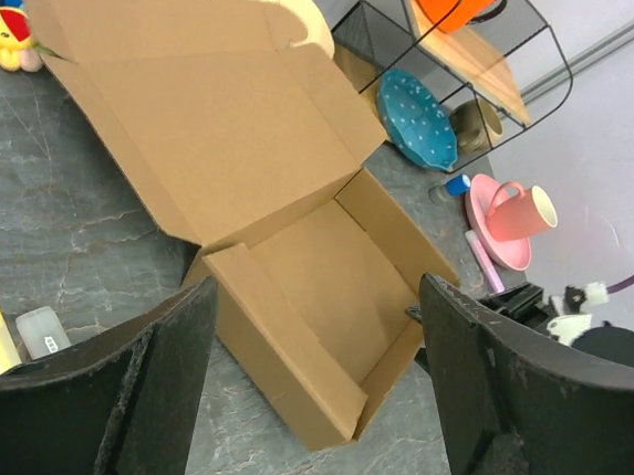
Q1. Determine whether the spot at 432,50 is positioned at a distance of less than 100 cm from the camera.
A1. Yes.

Q2. Depth estimate for the spot at 243,57, please. Answer in centimeters. Round it.
A2. 49 cm.

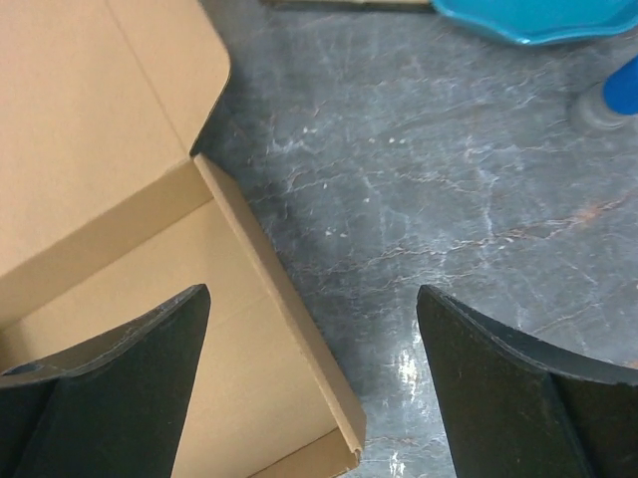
Q3. Determine whether the spot at 76,232 is positioned at a distance of less than 40 cm from the camera.
A3. Yes.

Q4. Depth estimate for the spot at 80,148, please. Answer in centimeters. Round it.
A4. 23 cm.

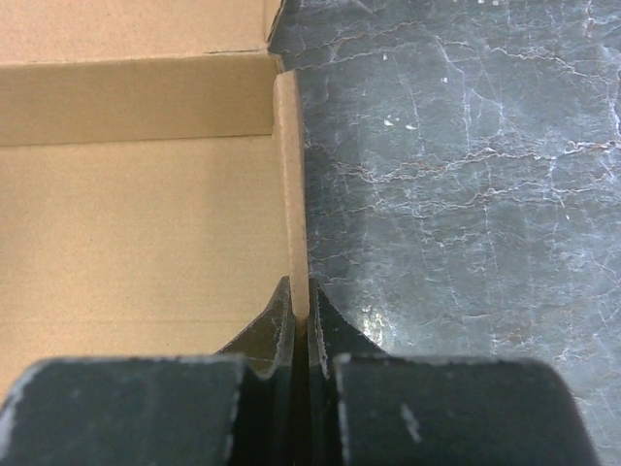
Q5. Determine whether the spot at 228,173 is positioned at a distance of less than 10 cm from the camera.
A5. No.

Q6. Depth estimate for the spot at 593,350, please. Answer in centimeters. Round it.
A6. 17 cm.

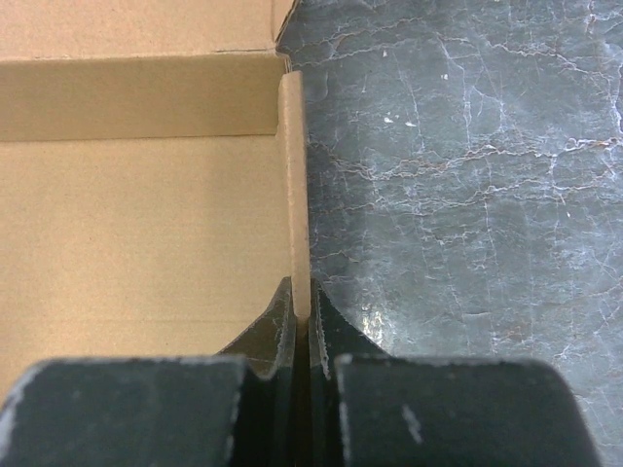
Q7. Determine whether the spot at 106,184 is positioned at a distance of less than 8 cm from the camera.
A7. No.

Q8. Depth estimate for the spot at 450,328, please. Answer in centimeters. Round it.
A8. 17 cm.

